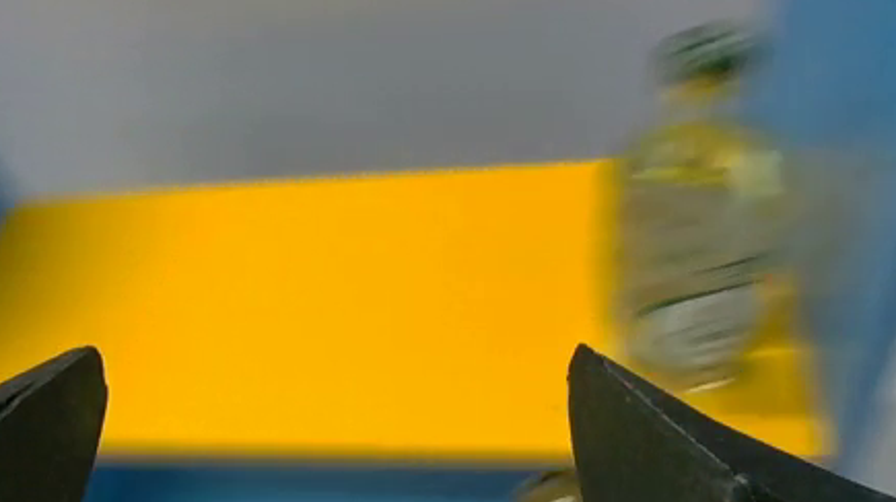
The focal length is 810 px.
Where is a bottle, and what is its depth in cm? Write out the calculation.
Pixel: (699, 175)
Endpoints: (618, 206), (779, 206)
Apparent size = 779 - 618 = 161 px
Actual size ~ 5.8 cm
Distance from the camera = focal length * actual size / apparent size = 810 * 5.8 / 161 = 29.2 cm
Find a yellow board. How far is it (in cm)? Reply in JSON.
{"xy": [396, 315], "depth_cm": 43.3}
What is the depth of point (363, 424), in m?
0.39
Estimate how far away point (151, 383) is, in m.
0.44
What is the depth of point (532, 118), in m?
0.63
